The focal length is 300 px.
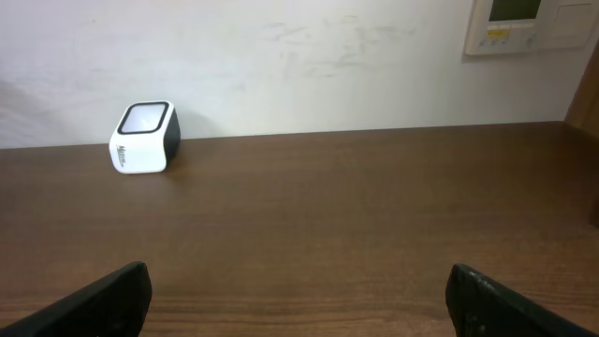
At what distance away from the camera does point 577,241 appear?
33.7 cm

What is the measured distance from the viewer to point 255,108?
61.6 centimetres

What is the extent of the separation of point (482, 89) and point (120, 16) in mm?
702

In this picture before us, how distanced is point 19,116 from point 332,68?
0.638m

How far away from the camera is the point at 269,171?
50.2 cm

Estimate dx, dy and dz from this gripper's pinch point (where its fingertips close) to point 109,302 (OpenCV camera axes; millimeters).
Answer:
(-47, -1, -20)

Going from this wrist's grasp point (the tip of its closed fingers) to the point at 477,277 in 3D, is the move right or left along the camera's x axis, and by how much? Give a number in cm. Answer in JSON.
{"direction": "right", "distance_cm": 4.9}

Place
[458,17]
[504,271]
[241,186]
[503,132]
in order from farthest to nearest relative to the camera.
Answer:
1. [503,132]
2. [458,17]
3. [241,186]
4. [504,271]

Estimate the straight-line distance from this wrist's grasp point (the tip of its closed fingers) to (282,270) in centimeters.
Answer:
23.6

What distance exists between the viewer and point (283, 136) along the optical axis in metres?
0.630

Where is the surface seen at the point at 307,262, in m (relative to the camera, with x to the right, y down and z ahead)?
(0.011, 0.103, 0.327)

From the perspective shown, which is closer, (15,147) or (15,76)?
(15,76)

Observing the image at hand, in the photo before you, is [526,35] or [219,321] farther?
[526,35]

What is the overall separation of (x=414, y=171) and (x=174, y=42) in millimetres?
478

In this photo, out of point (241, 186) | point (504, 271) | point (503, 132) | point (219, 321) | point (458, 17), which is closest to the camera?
point (219, 321)

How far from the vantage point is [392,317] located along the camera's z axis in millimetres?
266

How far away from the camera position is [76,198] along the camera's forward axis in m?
0.456

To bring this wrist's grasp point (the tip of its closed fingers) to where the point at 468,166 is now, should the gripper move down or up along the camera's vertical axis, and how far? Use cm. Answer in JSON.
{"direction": "up", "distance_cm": 3.7}

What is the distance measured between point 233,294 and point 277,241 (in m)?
0.083

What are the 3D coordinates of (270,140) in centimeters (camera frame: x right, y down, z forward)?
(-5.2, -5.3, 61.3)

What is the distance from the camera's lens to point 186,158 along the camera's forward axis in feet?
1.826

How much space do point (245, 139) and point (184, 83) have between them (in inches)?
6.25

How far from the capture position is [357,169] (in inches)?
19.58

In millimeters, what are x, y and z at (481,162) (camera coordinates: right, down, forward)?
(309, -8, 505)

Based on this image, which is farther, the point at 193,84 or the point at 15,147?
the point at 15,147

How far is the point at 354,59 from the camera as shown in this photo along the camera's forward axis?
57.7 centimetres

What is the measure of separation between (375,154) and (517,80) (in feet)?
1.139
